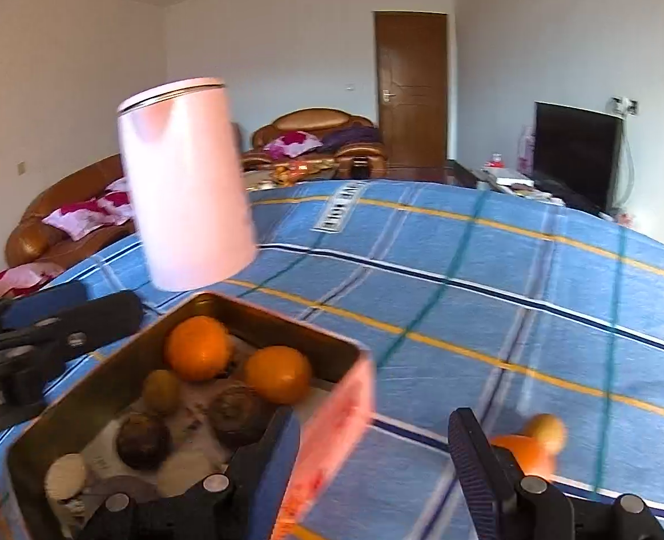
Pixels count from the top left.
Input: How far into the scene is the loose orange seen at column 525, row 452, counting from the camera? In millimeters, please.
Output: 124mm.
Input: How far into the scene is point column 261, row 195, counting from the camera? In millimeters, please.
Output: 525mm.
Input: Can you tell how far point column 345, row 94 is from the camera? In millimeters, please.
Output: 3837mm.
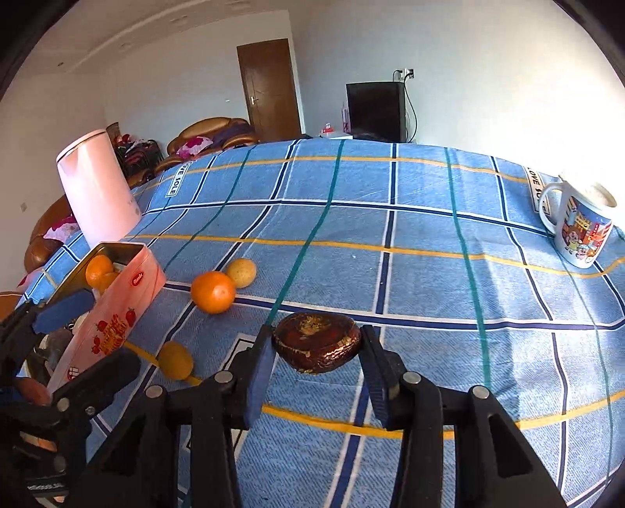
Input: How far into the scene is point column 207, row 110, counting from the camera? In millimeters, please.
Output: 3080mm.
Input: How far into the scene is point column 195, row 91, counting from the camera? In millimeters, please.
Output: 2789mm.
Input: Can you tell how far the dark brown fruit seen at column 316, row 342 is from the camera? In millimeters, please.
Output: 103mm.
